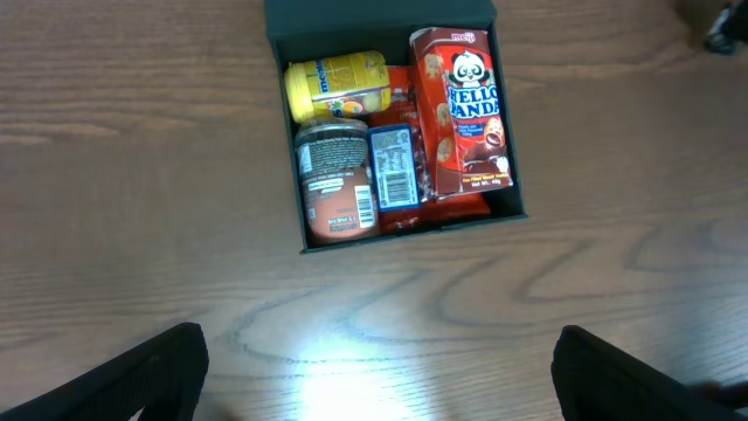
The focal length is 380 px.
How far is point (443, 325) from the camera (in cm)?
40.0
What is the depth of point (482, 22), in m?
0.333
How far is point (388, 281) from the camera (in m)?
0.394
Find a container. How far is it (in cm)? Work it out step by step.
Location: (339, 85)
Edge pixels: (287, 95), (389, 79)
Size in pixels = √((389 − 287)² + (95 − 79)²) = 103 px
Physical size ≈ 9.0 cm
Distance from the camera = focal length × physical size ÷ size in pixels = 380 × 9.0 ÷ 103 = 33.2 cm
